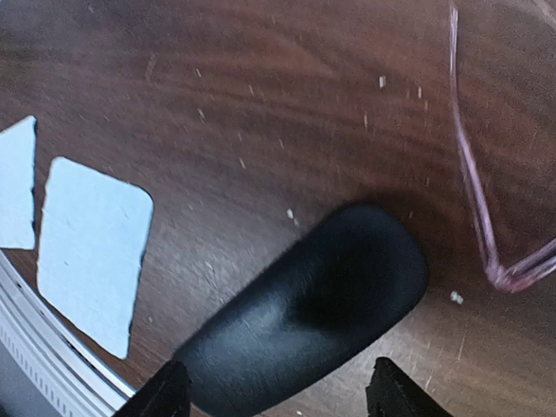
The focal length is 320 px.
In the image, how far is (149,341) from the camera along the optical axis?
21.1 centimetres

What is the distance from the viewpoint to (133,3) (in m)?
0.221

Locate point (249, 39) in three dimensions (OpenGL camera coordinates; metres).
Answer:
(-0.018, 0.109, -0.188)

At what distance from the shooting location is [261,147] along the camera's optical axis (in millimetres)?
185

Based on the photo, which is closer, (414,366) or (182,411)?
(182,411)

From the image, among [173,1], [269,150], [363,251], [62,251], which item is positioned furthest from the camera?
[62,251]

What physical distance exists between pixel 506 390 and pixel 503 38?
211mm

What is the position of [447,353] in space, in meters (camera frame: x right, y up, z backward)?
(0.096, -0.082, -0.152)

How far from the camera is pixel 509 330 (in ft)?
0.462

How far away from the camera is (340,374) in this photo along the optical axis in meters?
0.170

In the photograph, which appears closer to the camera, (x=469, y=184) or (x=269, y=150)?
(x=469, y=184)

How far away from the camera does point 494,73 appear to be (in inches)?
5.65

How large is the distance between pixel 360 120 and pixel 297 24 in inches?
2.96

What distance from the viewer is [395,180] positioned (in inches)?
6.40

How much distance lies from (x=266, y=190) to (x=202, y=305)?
3.33 inches

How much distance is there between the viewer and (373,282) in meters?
0.138

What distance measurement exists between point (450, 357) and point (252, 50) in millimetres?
220

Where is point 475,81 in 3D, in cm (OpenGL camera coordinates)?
(11.1, 7.0, -14.8)

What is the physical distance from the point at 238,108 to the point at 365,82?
0.077m

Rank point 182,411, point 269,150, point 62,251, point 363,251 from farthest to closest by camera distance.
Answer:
point 62,251
point 269,150
point 363,251
point 182,411

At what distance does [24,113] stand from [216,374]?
338mm

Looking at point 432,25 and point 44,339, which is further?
point 44,339

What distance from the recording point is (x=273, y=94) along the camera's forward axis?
18.3 centimetres
